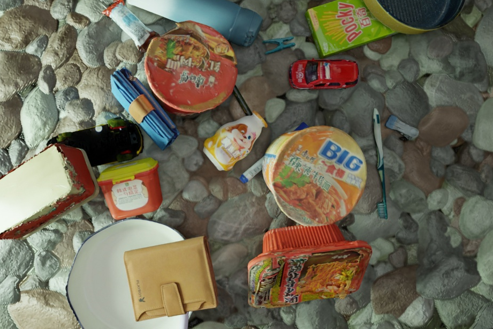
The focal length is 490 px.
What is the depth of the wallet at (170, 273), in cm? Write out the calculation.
Edges: (128, 286), (213, 269)
Real size ≈ 13.0 cm
Size in pixels = √((213 - 128)² + (286 - 269)²) = 87 px
Depth = focal length · real size / size in pixels = 490 · 13.0 / 87 = 73.2 cm
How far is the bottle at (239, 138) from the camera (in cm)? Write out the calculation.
Edges: (210, 161), (262, 117)
Real size ≈ 11.1 cm
Size in pixels = √((262 - 210)² + (161 - 117)²) = 68 px
Depth = focal length · real size / size in pixels = 490 · 11.1 / 68 = 80.0 cm
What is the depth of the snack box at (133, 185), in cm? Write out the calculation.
Edges: (97, 180), (158, 166)
Real size ≈ 10.0 cm
Size in pixels = √((158 - 97)² + (180 - 166)²) = 63 px
Depth = focal length · real size / size in pixels = 490 · 10.0 / 63 = 77.8 cm
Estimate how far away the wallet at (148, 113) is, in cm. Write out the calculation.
Edges: (112, 73), (173, 141)
Real size ≈ 14.3 cm
Size in pixels = √((173 - 112)² + (141 - 73)²) = 91 px
Depth = focal length · real size / size in pixels = 490 · 14.3 / 91 = 77.0 cm
